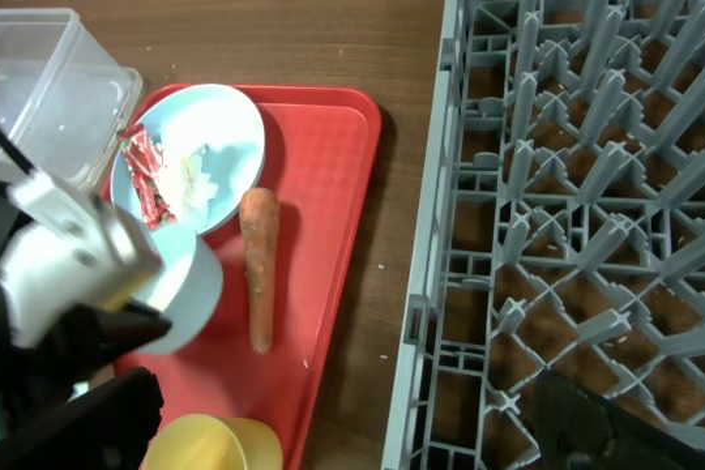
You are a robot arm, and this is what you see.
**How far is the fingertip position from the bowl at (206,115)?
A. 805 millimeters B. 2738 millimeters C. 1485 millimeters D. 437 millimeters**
D

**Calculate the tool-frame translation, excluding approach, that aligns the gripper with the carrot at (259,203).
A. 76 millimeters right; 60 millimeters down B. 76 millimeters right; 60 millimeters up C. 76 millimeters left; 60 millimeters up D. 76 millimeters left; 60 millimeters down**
D

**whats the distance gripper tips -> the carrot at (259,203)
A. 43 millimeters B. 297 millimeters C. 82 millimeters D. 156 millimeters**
B

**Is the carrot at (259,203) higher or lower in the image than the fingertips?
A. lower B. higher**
B

